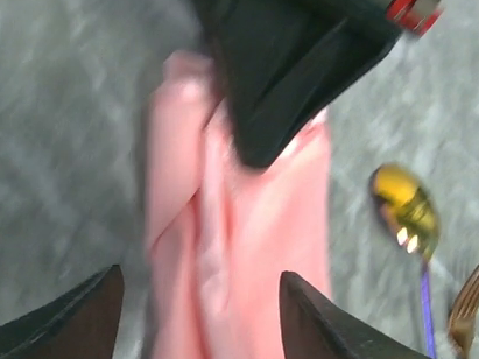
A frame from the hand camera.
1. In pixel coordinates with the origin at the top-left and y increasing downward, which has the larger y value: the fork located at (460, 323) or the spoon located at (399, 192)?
the fork
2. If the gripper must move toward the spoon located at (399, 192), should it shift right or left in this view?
right
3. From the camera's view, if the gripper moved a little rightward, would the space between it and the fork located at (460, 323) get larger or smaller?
smaller
